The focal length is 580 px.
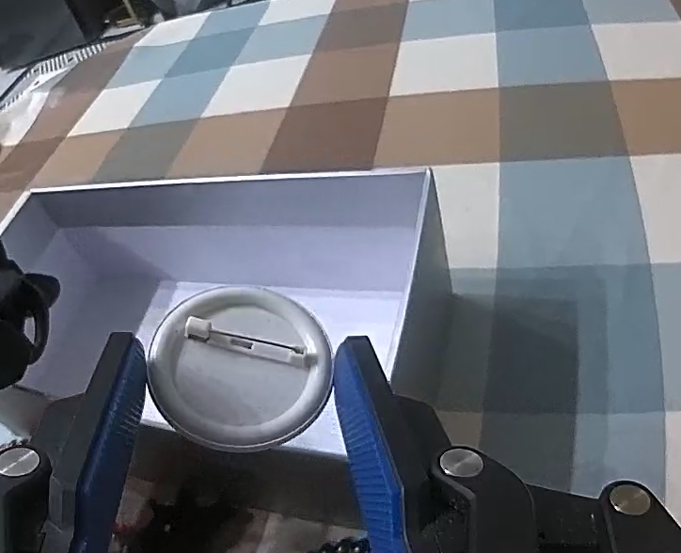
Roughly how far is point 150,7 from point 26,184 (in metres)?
1.651

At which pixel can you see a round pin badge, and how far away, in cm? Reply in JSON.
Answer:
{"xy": [241, 376], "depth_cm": 12.6}

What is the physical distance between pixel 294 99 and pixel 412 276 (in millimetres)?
230

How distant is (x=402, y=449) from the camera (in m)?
0.089

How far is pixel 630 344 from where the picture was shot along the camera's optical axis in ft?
0.627

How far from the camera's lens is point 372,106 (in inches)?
12.71

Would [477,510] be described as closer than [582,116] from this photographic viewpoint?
Yes

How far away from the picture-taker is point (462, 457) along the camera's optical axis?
0.086 metres

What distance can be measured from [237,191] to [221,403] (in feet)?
0.338

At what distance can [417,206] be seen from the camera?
0.190 metres

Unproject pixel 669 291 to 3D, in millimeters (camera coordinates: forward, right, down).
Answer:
(198, 128, 9)

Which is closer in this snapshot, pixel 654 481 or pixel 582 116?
pixel 654 481

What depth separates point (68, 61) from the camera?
1.778 meters

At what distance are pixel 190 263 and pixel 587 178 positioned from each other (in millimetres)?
182

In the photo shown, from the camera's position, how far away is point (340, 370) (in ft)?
0.389

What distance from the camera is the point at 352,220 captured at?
0.203 metres

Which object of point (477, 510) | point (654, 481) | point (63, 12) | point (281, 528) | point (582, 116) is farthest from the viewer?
point (63, 12)

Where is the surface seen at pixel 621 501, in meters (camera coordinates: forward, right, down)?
(0.075, 0.043, 0.034)
